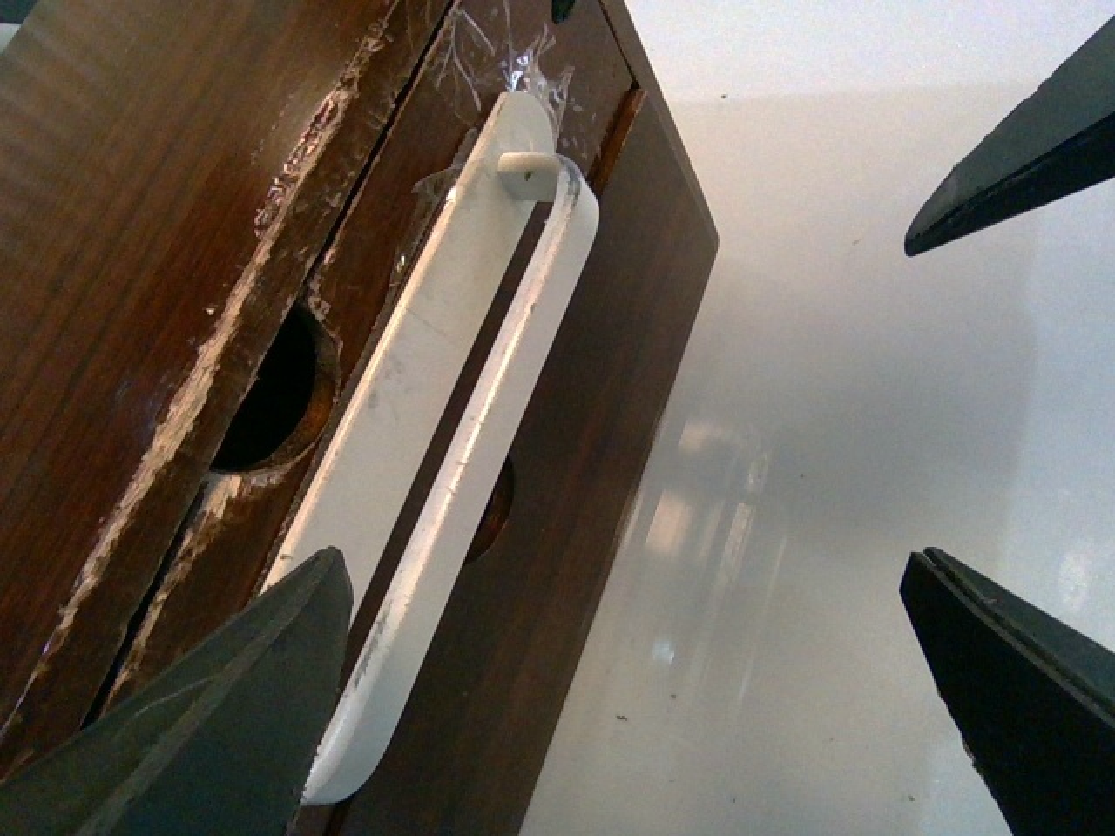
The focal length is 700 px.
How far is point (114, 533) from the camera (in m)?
0.127
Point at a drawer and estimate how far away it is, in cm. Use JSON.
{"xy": [377, 262], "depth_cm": 16.6}
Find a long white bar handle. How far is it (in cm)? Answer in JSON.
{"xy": [459, 436], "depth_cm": 15.6}
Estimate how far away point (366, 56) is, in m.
0.156
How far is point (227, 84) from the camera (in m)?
0.141
